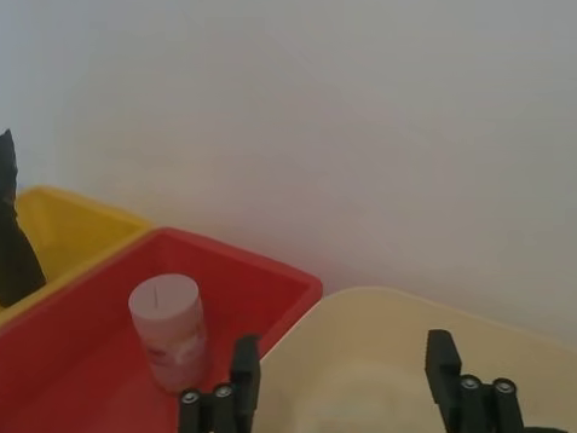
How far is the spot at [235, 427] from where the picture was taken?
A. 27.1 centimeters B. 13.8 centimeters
B. 13.8 centimeters
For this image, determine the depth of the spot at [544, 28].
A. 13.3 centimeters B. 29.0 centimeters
B. 29.0 centimeters
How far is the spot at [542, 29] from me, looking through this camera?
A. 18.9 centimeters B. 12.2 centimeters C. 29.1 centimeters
C. 29.1 centimeters
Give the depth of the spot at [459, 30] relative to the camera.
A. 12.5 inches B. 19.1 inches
A. 12.5 inches
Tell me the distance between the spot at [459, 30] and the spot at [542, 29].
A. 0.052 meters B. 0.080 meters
A. 0.052 meters
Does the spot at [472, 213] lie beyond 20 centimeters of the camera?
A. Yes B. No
A. Yes
